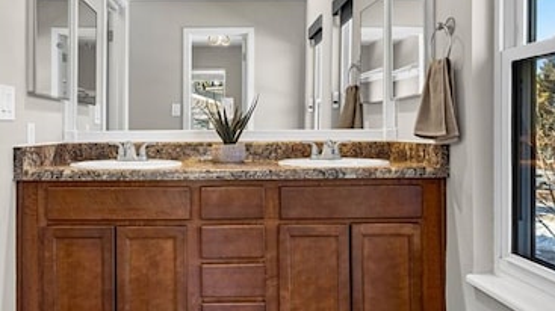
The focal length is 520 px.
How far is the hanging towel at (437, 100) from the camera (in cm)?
190.9
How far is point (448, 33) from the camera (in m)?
1.964
